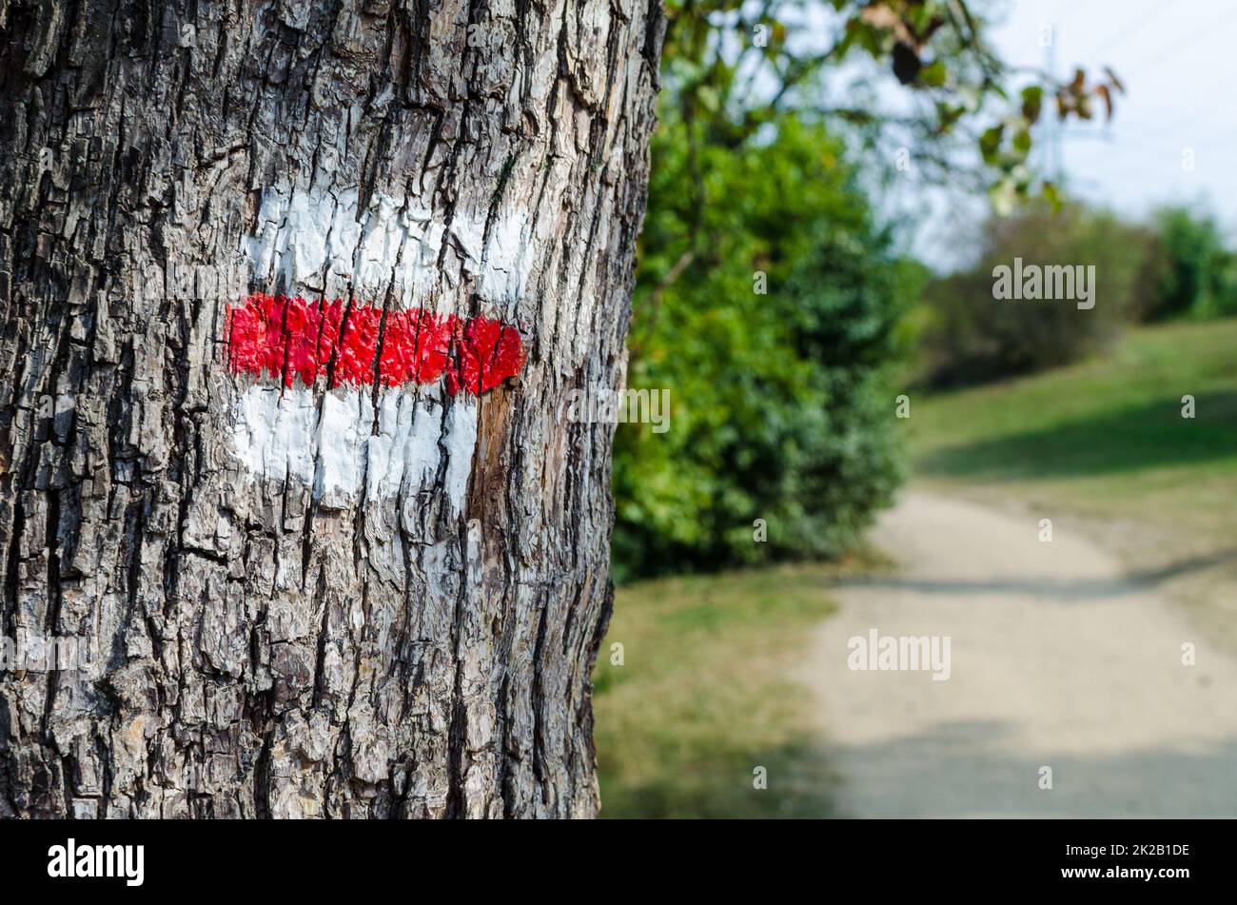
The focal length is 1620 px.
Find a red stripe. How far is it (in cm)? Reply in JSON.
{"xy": [358, 345], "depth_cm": 57.4}
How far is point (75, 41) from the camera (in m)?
0.562
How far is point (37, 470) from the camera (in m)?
0.561
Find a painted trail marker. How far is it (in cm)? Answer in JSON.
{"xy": [369, 345], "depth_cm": 57.5}
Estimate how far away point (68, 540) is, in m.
0.562
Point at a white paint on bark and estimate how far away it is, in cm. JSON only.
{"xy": [382, 246], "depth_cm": 57.4}
